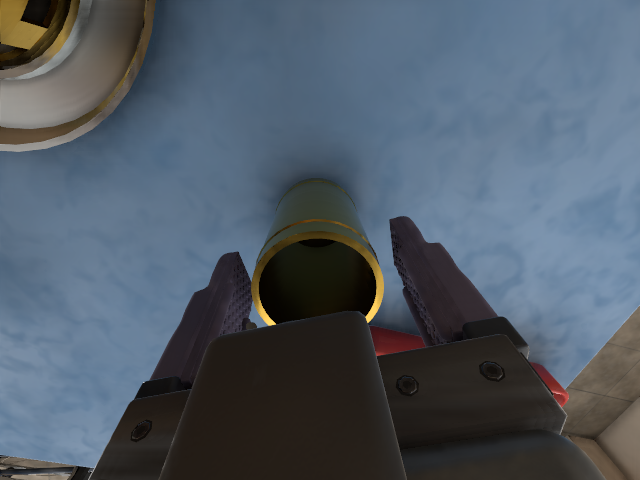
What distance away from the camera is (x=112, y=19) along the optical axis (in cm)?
16.2

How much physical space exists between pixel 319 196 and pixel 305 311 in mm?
63

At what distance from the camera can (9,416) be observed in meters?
0.302

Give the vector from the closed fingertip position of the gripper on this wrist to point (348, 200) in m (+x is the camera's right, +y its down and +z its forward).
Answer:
(0.019, -0.034, 0.027)

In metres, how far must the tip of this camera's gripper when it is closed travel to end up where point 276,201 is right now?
0.074

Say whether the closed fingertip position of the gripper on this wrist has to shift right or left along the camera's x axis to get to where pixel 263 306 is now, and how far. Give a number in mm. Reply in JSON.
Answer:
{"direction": "left", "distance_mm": 24}

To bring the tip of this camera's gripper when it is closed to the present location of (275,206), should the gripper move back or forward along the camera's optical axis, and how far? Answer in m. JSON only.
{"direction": "forward", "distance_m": 0.058}

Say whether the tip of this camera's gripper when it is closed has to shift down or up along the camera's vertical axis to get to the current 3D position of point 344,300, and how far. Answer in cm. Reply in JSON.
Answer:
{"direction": "down", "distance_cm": 2.4}

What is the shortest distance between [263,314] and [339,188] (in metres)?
0.103

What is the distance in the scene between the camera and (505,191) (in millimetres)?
214

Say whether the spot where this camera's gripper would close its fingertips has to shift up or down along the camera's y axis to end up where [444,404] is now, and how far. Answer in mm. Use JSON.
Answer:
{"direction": "down", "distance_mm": 23}

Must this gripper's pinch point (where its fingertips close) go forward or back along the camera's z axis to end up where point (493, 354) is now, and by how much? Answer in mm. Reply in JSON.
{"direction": "back", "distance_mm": 94}

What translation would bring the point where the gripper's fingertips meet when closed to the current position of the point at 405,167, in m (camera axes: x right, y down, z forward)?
(0.061, -0.060, 0.048)

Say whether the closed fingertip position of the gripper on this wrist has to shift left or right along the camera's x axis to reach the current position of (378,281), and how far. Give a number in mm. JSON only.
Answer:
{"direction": "right", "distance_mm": 26}

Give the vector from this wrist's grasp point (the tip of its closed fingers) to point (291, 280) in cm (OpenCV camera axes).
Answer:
(-1.6, 1.5, 1.8)

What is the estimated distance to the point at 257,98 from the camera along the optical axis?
0.187 metres

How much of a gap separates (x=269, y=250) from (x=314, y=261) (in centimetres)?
9.1

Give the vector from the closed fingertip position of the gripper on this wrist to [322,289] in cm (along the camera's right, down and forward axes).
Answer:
(0.3, 2.1, 1.8)

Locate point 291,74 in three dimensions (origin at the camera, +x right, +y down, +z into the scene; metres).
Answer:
(-0.018, -0.103, 0.182)

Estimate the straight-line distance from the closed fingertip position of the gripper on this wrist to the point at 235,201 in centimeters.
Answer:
9.0
